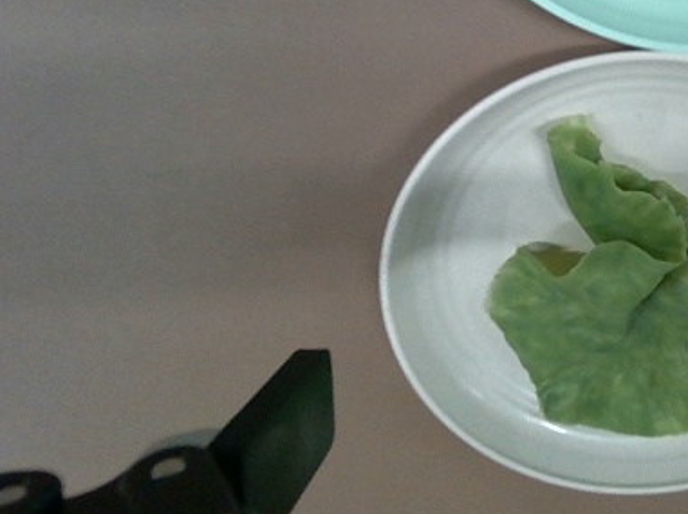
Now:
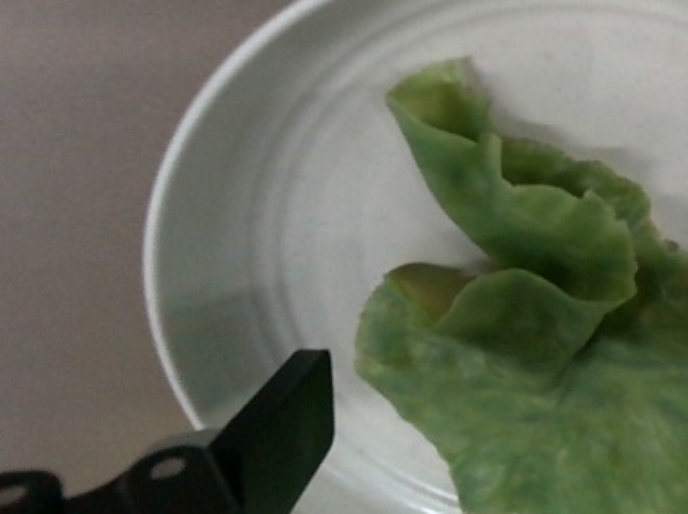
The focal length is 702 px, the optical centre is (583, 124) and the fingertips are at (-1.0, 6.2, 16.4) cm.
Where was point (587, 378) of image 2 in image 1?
[641, 321]
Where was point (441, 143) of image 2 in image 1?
[577, 165]
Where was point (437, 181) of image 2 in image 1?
[568, 187]
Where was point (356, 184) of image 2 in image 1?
[507, 189]
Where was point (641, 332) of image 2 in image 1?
[681, 289]
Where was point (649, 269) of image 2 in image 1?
out of view
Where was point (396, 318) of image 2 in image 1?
[521, 278]
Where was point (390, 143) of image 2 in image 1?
[534, 163]
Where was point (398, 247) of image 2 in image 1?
[527, 230]
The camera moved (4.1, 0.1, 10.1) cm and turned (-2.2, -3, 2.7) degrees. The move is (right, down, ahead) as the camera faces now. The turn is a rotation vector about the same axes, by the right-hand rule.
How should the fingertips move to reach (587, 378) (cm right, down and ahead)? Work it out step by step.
Match in image 1: (641, 321)
Lens distortion: small
Corrected for the turn = (641, 321) rotated by (2.2, 3, -2.7) degrees = (686, 290)
Shift in x = 686 - 587 = 99 px
Pixels from centre = 686 - 583 = 103 px
Depth = (focal length * move right - pixels from centre * move ahead) / shift = (702 * 4.1 - 103 * 10.1) / 99 = (2878.2 - 1040.3) / 99 = 1837.9 / 99 = 18.6 cm
Right of the camera = (x - centre x) * depth / focal length = (587 - 583) * 18.6 / 702 = 0.1 cm
Down from the camera = (y - centre y) * depth / focal length = (378 - 124) * 18.6 / 702 = 6.7 cm
From the fingertips = (right, down, depth) - fingertips = (0.1, 6.7, 18.6) - (-1.0, 6.2, 16.4) = (1.1, 0.5, 2.2) cm
Would the fingertips close on that exact spot? no
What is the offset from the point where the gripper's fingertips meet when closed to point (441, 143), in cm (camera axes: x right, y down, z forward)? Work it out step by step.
Match in image 1: (577, 165)
Lens distortion: small
Corrected for the turn = (577, 165) rotated by (2.2, 3, -2.7) degrees = (615, 137)
Shift in x = 615 - 441 = 174 px
Pixels from centre = 615 - 583 = 32 px
Depth = (focal length * move right - pixels from centre * move ahead) / shift = (702 * 4.1 - 32 * 10.1) / 174 = (2878.2 - 323.2) / 174 = 2555 / 174 = 14.7 cm
Right of the camera = (x - centre x) * depth / focal length = (441 - 583) * 14.7 / 702 = -3.0 cm
Down from the camera = (y - centre y) * depth / focal length = (143 - 124) * 14.7 / 702 = 0.4 cm
From the fingertips = (right, down, depth) - fingertips = (-3.0, 0.4, 14.7) - (-1.0, 6.2, 16.4) = (-2.0, -5.8, -1.7) cm
Would the fingertips close on that exact spot? no
